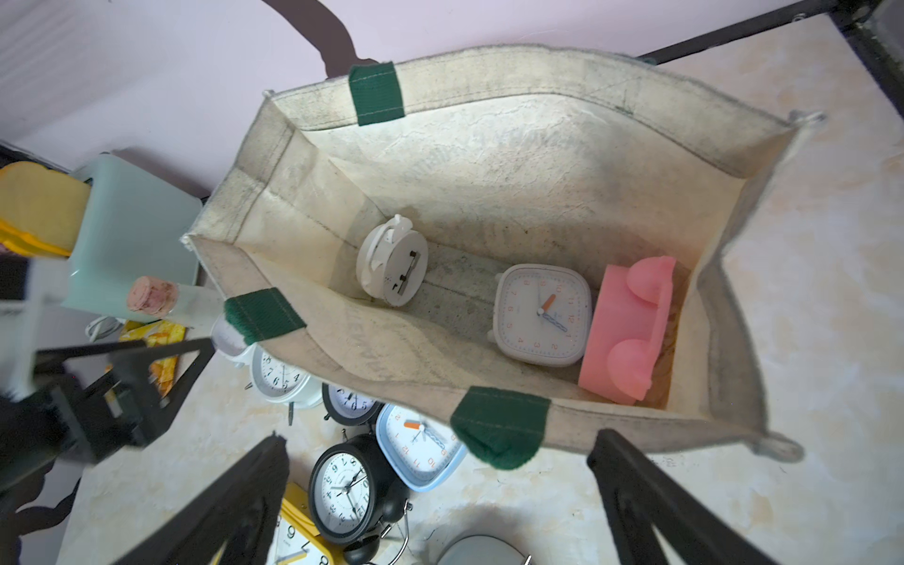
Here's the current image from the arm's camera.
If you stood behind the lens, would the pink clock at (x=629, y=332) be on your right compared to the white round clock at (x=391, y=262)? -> yes
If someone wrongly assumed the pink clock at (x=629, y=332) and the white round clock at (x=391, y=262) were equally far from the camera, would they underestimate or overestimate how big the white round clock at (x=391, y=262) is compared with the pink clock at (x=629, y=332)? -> underestimate
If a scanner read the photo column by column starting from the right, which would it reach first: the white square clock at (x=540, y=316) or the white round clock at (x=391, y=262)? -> the white square clock
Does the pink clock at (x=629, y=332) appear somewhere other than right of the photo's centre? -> no
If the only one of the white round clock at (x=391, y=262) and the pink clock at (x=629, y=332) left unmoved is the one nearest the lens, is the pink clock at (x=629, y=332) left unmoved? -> yes
